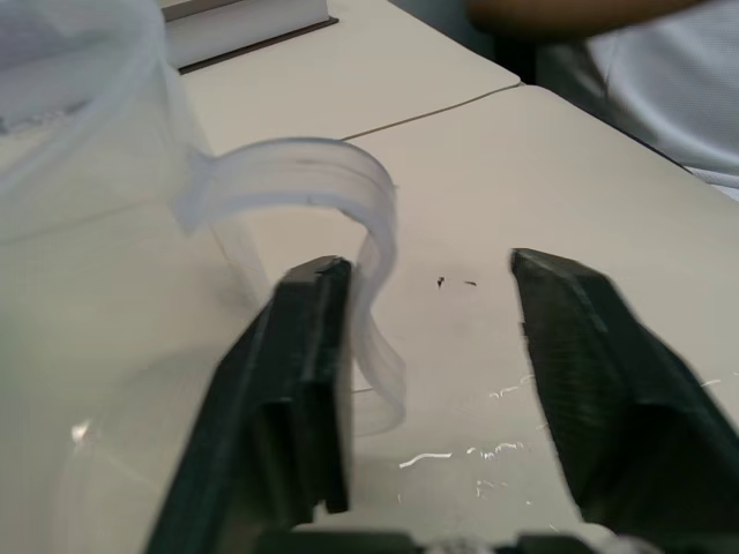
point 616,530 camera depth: 6.3 cm
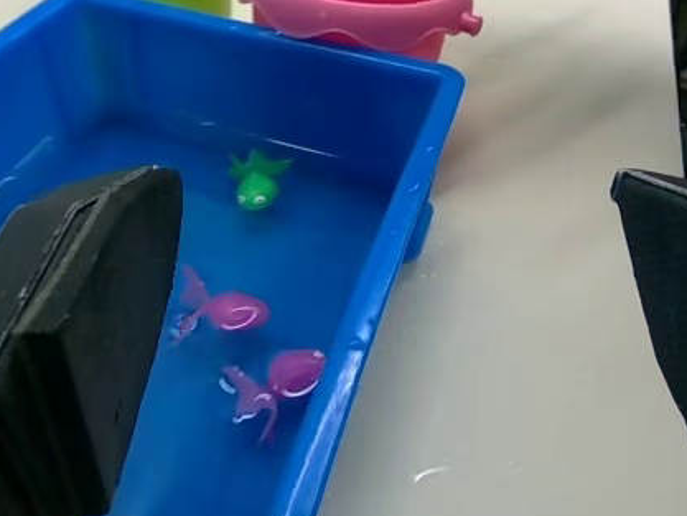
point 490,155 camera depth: 36.2 cm
